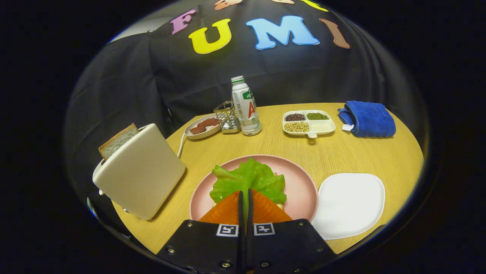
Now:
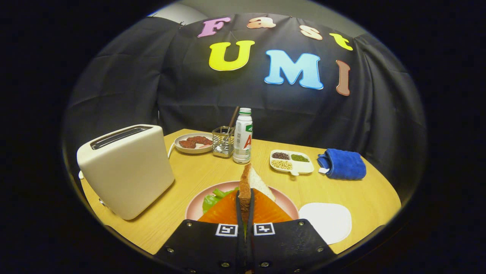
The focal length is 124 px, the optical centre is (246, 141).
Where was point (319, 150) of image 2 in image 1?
[339, 104]
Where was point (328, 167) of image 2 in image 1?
[353, 123]
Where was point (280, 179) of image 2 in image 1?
[297, 145]
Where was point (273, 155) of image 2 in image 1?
[286, 118]
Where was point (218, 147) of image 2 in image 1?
[225, 124]
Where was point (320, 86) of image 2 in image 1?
[316, 42]
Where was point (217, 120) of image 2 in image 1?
[223, 97]
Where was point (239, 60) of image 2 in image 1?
[223, 38]
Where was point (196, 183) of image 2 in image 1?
[207, 167]
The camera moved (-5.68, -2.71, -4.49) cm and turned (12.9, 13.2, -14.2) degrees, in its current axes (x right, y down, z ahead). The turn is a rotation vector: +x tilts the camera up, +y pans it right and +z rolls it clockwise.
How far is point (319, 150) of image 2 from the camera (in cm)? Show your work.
In image 1: (339, 104)
Lens distortion: too large to triangulate
Depth by eye ≈ 55.5 cm
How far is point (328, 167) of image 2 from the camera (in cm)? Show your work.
In image 1: (353, 123)
Lens distortion: too large to triangulate
Depth by eye ≈ 36.0 cm
